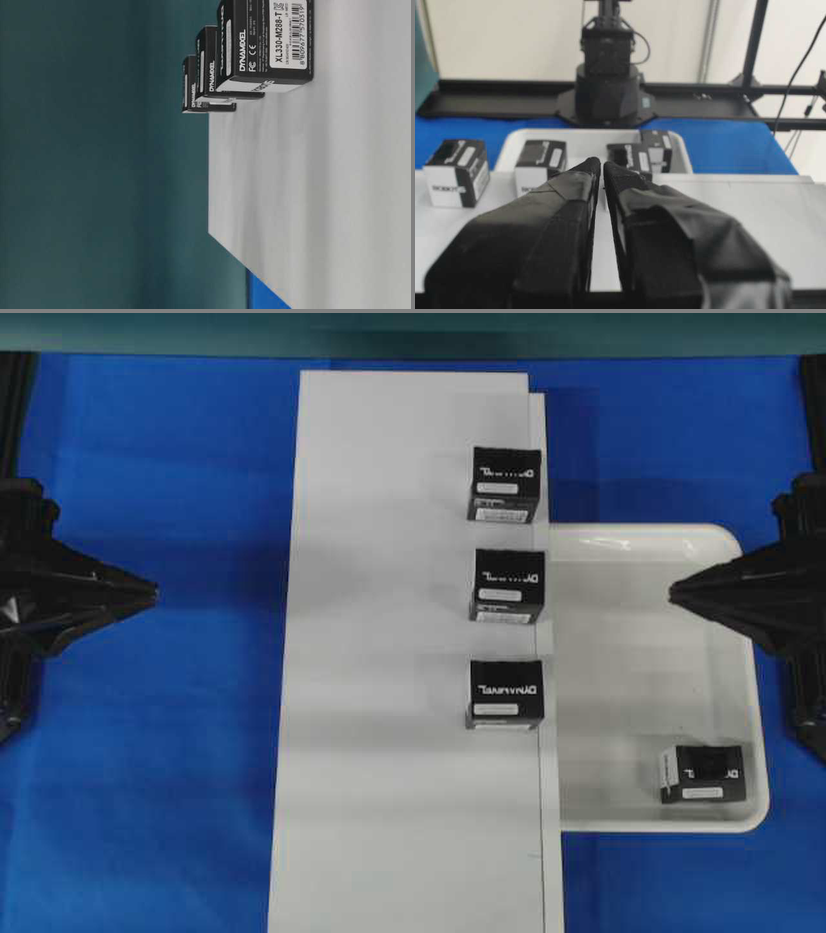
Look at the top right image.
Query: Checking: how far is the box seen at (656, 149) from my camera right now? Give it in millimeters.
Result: 647 mm
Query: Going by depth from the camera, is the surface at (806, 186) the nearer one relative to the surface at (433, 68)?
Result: yes
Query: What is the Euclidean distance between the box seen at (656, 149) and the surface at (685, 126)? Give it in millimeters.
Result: 180 mm
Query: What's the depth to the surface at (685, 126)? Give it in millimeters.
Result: 805 mm
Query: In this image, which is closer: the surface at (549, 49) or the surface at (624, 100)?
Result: the surface at (624, 100)
